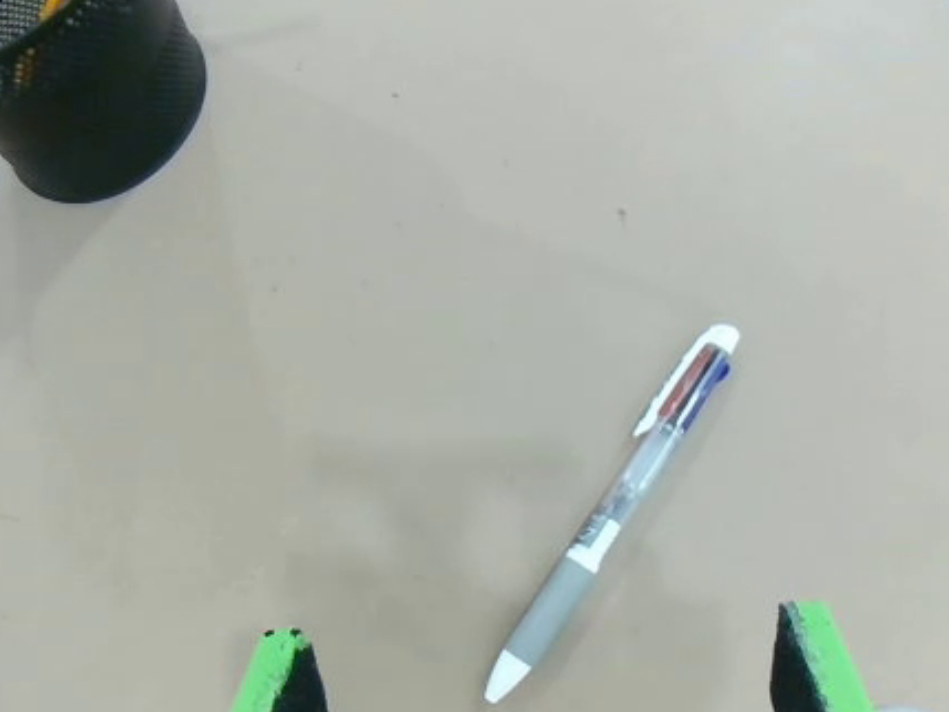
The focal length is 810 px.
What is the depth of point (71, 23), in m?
0.152
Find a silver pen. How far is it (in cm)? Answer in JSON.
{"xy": [620, 511], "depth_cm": 24.5}
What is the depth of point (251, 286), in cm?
24.3
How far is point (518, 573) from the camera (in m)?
0.246
